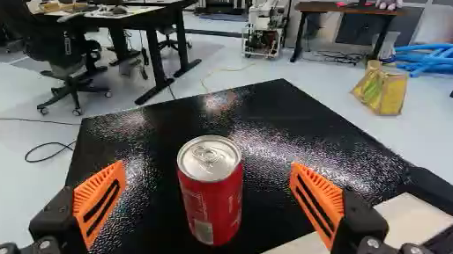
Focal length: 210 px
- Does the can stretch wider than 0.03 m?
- Yep.
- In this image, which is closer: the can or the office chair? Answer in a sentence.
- The nearer one is the can.
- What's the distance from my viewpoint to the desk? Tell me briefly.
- 1.65 m from the camera.
